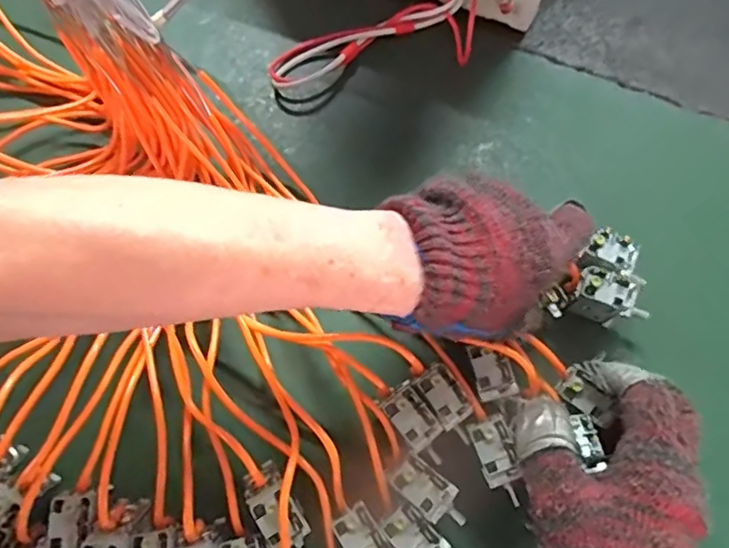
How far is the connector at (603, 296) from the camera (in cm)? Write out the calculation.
Endpoints: (568, 311), (647, 311)
True size ≈ 5.6 cm
Size in the image = 647 - 568 = 79 px
Focal length ≈ 580 px
Depth = focal length × true size / size in the image = 580 × 5.6 / 79 = 41.1 cm
